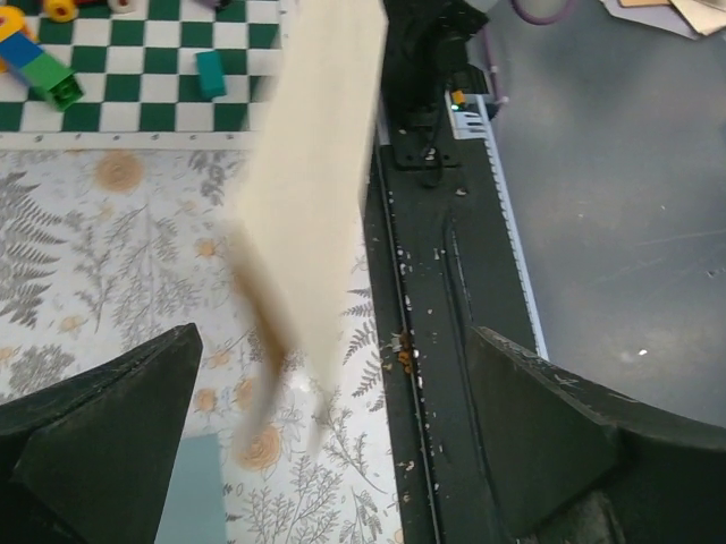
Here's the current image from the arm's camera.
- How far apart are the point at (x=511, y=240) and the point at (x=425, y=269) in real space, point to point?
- 9.8 cm
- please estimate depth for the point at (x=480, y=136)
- 54.9 cm
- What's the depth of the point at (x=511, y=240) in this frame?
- 50.6 cm
